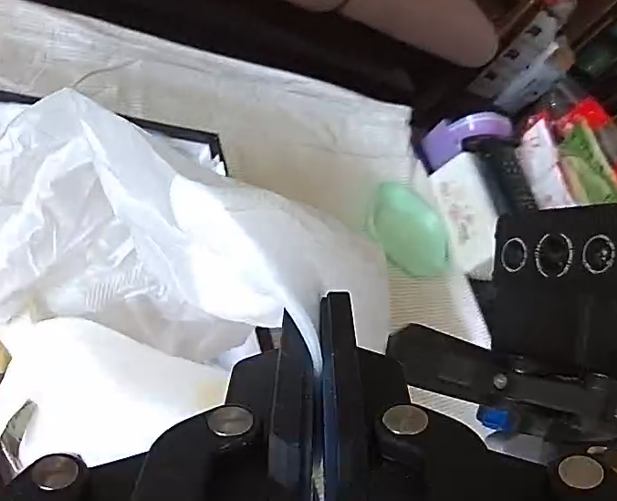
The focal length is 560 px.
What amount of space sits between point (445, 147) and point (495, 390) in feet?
2.453

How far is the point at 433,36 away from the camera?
1442 mm

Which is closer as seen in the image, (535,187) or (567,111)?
(535,187)

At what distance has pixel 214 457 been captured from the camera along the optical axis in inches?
3.09

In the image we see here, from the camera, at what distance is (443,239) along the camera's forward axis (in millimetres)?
780

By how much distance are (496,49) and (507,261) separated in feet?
5.066

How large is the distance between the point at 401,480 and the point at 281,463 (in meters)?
0.018

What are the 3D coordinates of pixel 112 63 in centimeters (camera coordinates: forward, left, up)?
(57.3, 21.9, 20.2)

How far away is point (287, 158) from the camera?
68.7 centimetres

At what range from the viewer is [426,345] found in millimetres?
172

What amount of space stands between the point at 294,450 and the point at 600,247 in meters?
0.207

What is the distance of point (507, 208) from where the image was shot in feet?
2.420

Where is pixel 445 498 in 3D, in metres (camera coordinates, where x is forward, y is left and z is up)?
(0.069, -0.018, -0.034)

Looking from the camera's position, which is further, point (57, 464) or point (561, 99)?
point (561, 99)

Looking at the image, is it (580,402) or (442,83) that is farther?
(442,83)

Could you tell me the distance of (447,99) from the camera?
1.821 meters

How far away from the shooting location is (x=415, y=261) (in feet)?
2.433

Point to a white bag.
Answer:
(137, 234)
